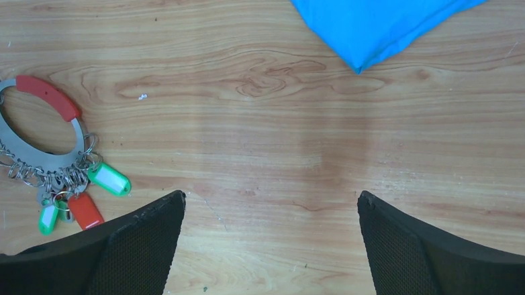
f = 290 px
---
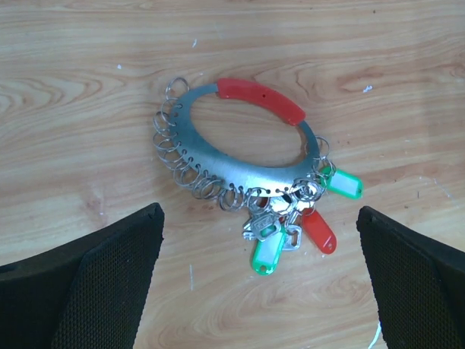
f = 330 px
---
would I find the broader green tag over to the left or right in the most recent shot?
Right.
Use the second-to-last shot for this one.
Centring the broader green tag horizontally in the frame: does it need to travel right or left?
Right.
